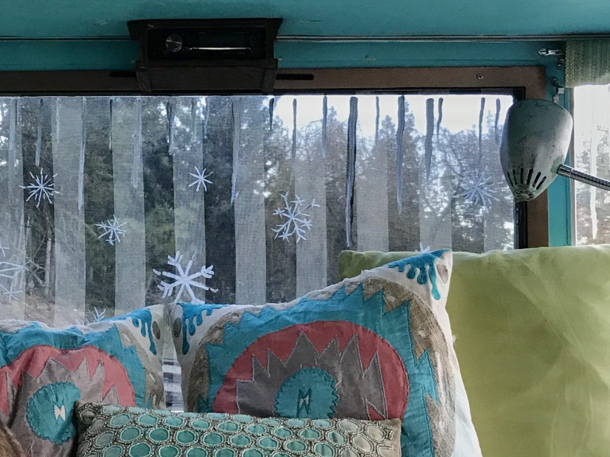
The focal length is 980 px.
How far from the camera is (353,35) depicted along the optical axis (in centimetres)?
255

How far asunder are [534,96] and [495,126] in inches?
5.1

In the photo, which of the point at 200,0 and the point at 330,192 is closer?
the point at 200,0

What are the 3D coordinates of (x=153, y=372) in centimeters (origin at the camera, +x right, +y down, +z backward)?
(-30, 29, -196)

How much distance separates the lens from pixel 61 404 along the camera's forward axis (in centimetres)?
176

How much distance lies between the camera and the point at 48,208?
248cm

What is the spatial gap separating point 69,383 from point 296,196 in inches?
38.2

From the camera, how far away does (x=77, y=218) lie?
2489 millimetres

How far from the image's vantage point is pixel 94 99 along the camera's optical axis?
2525mm

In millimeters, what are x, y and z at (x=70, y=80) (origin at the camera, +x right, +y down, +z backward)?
(-616, -389, -2498)

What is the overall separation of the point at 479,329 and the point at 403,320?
10.8 inches

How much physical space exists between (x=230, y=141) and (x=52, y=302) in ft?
2.04

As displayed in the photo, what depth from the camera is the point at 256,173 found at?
2.57 metres

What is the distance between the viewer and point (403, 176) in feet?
8.64

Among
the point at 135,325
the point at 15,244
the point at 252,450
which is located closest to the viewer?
the point at 252,450

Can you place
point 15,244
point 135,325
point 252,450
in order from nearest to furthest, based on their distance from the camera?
point 252,450 < point 135,325 < point 15,244

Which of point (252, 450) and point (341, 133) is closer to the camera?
point (252, 450)

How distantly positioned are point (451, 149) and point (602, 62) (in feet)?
1.49

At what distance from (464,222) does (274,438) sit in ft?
3.75

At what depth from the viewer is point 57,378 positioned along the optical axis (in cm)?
178

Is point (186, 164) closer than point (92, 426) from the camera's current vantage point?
No

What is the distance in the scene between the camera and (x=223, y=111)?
2.56m

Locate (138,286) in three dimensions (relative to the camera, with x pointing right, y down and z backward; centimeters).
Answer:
(-43, 15, -251)
